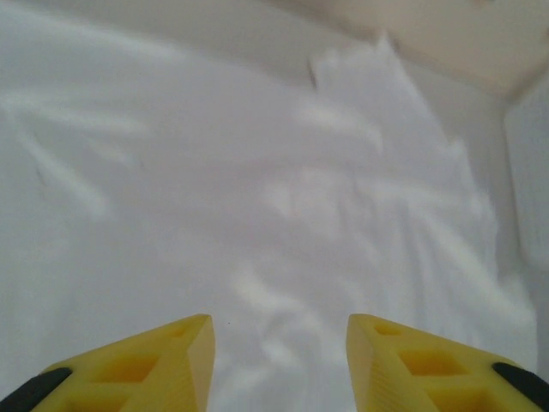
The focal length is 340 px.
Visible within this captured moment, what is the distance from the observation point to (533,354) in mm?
455

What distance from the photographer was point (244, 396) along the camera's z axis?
28.3 centimetres

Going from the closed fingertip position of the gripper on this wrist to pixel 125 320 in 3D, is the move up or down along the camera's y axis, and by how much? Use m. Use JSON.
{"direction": "down", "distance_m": 0.056}

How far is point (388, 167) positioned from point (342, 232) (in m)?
0.125

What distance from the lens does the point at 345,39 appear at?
0.485 m

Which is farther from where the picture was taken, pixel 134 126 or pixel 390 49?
pixel 390 49

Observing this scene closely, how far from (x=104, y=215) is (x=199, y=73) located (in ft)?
0.596

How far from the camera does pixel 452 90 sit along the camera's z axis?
0.567 meters

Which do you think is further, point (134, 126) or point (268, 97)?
point (268, 97)

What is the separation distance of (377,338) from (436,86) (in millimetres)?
578

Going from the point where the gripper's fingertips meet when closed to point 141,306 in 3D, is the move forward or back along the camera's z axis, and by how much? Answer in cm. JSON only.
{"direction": "forward", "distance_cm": 17.8}

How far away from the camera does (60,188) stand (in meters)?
0.272

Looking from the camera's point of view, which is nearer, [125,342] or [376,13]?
[125,342]

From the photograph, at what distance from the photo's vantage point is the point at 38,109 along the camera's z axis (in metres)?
0.283

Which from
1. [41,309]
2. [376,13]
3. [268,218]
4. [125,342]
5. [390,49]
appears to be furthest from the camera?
[390,49]

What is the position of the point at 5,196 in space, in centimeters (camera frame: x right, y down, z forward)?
(-20.6, -0.7, 25.5)

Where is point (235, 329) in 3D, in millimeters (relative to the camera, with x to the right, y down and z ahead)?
(-35, 109, 298)

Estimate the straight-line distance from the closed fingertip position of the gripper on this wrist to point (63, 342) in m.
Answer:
0.225

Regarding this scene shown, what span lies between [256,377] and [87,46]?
0.342 metres

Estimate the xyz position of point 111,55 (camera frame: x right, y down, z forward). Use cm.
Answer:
(-15.9, -14.6, 32.5)

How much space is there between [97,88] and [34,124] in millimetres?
62

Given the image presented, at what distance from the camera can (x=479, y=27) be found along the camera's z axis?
0.482 m

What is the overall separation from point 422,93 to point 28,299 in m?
0.556

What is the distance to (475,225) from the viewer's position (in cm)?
48.6

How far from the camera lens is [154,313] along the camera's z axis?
0.274m

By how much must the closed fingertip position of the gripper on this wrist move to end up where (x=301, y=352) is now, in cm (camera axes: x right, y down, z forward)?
(2.3, 10.3, 22.3)

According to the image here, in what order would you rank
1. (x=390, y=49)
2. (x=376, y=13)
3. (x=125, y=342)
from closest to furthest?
1. (x=125, y=342)
2. (x=376, y=13)
3. (x=390, y=49)
